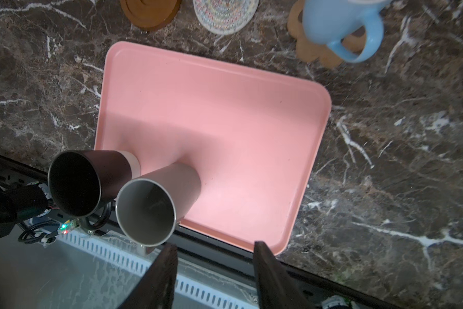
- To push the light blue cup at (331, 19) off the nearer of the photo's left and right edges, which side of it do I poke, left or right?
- left
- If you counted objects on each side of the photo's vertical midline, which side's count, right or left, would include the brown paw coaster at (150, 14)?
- left
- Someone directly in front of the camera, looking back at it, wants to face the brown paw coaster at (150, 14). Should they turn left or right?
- right
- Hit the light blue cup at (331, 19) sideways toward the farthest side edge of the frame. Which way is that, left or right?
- left
